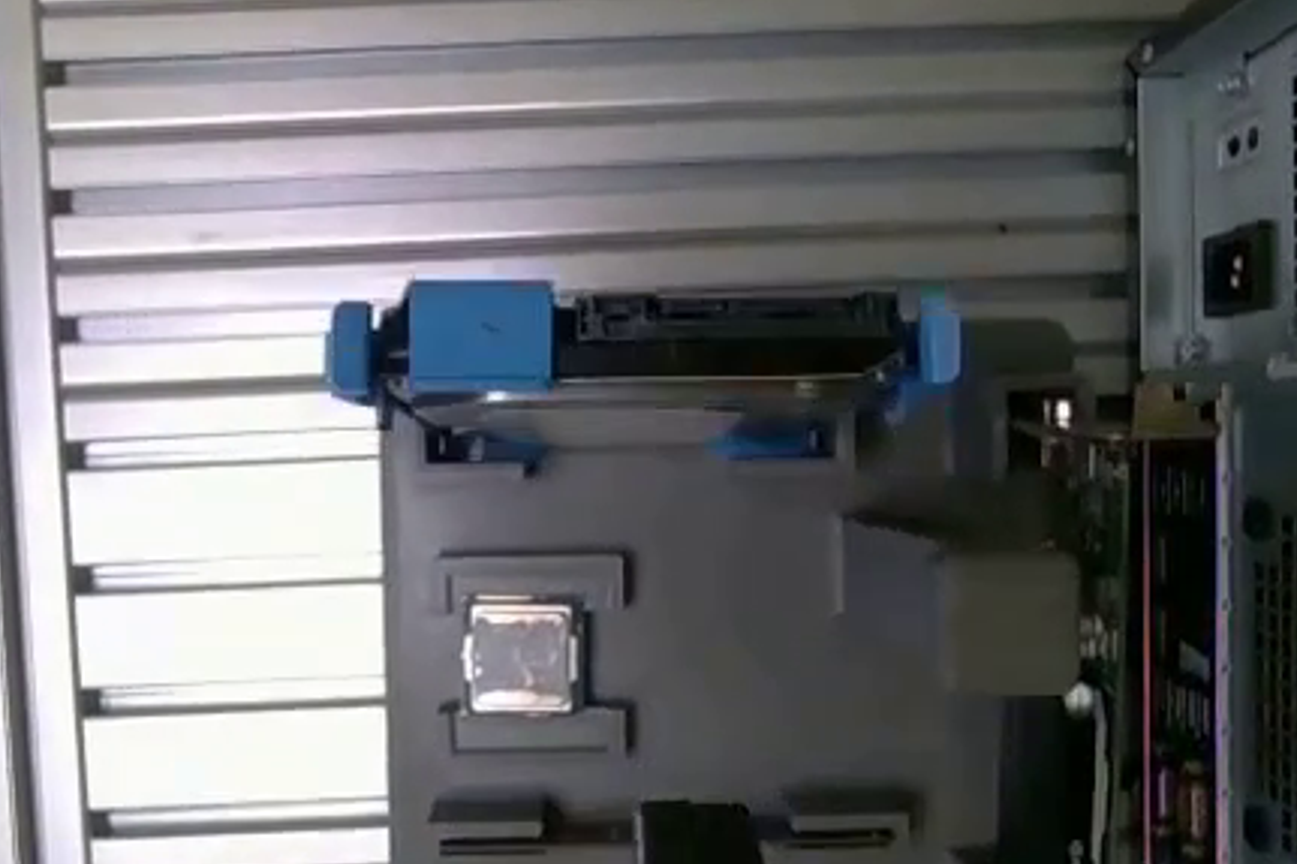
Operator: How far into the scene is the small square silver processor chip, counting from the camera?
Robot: Relative to the camera, the small square silver processor chip sits at a depth of 35.8 cm.
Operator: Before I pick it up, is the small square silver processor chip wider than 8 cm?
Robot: No.
